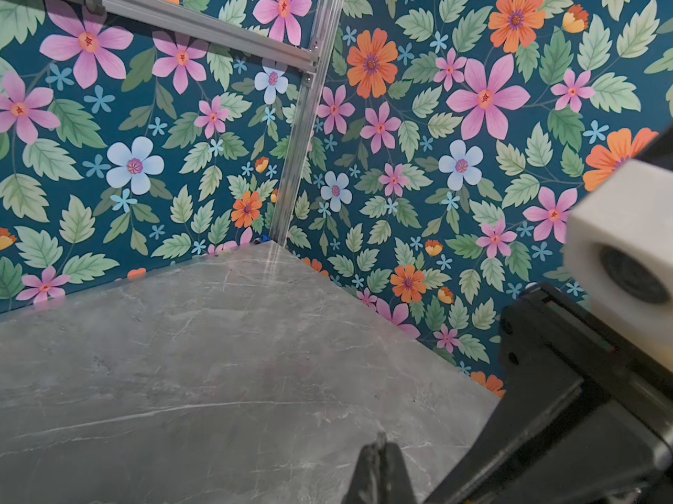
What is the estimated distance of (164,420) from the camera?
462mm

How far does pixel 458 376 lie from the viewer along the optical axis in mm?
664

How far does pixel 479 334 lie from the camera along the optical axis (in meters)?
0.715

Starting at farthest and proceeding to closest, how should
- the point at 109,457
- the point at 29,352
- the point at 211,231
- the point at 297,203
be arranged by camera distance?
the point at 297,203 → the point at 211,231 → the point at 29,352 → the point at 109,457

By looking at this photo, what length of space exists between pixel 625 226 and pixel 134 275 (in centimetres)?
75.5

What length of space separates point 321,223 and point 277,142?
7.99 inches

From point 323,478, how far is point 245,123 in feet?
1.993

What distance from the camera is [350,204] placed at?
0.832 m

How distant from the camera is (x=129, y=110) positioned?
574 millimetres

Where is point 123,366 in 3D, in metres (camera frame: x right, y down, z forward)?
(-0.282, 0.146, 0.514)

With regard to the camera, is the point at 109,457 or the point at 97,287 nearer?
the point at 109,457

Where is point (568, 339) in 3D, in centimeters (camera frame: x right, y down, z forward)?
(9.2, 3.3, 12.6)

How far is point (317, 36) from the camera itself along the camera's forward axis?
0.756 m

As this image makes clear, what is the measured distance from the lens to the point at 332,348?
643mm

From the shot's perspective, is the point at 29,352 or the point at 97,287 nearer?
the point at 29,352

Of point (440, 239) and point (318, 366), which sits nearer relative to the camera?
point (318, 366)

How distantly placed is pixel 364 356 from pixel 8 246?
0.533m

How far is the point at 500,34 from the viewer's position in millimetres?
581

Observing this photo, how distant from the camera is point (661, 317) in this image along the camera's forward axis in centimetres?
7.6

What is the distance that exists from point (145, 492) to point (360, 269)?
1.856 feet

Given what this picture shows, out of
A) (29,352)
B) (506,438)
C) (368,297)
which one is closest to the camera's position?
(506,438)

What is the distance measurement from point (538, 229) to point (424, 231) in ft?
0.745

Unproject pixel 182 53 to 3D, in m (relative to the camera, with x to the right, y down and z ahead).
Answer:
(-0.232, -0.286, 0.591)
